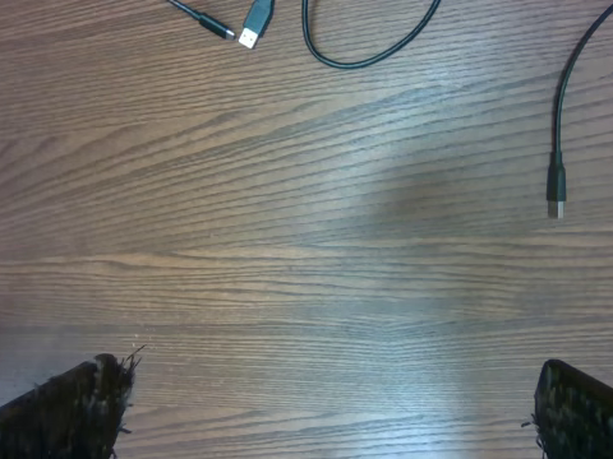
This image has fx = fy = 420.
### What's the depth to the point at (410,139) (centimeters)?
About 32.6 centimeters

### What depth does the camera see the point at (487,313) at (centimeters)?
About 33.5 centimeters

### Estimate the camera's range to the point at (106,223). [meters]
About 0.415 meters

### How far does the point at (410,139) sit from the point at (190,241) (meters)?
About 0.219 meters

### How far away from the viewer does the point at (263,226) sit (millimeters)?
About 373 millimeters

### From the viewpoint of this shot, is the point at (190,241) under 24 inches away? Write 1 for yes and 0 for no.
1

